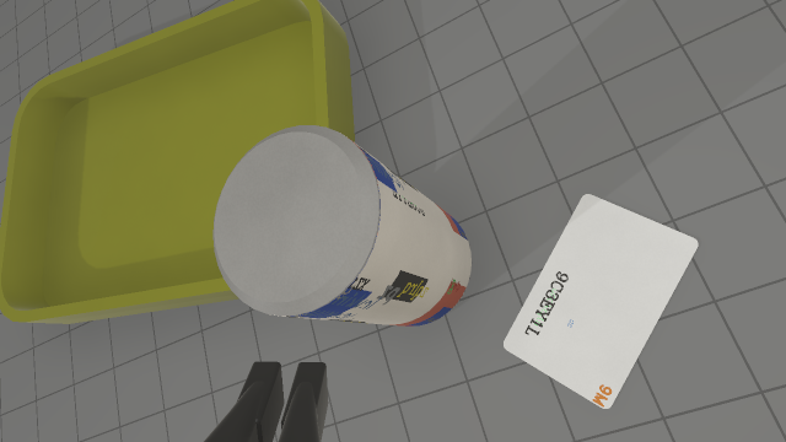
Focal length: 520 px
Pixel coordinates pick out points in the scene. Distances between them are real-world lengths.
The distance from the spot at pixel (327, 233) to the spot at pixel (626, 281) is 15.0 cm.
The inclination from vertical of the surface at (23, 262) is 0 deg.
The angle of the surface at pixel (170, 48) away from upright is 0 deg.
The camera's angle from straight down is 26 deg.
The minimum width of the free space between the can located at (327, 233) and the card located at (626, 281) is 2.8 cm.
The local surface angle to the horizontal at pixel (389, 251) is 90 deg.
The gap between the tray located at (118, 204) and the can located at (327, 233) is 0.5 cm.
